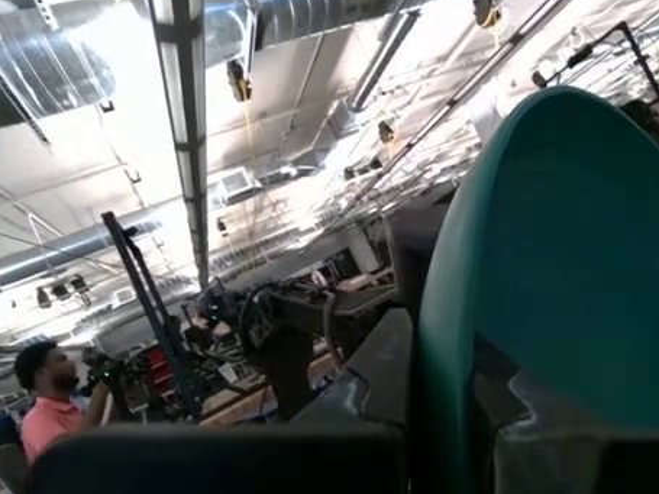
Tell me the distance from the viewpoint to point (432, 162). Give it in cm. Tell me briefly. The estimated depth of point (432, 162) from the camera is 531.7 centimetres.
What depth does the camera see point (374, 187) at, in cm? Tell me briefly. From the lens, point (374, 187) is about 541.9 centimetres away.
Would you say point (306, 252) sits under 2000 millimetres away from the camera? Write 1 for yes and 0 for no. 0
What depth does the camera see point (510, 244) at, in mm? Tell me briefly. The distance from the camera to point (510, 244) is 147 millimetres.
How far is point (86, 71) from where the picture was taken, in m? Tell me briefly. Relative to the camera, point (86, 71) sits at a depth of 2.559 metres.
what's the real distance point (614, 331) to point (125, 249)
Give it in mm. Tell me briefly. The segment joining point (614, 331) and point (125, 249) has a length of 2282 millimetres.
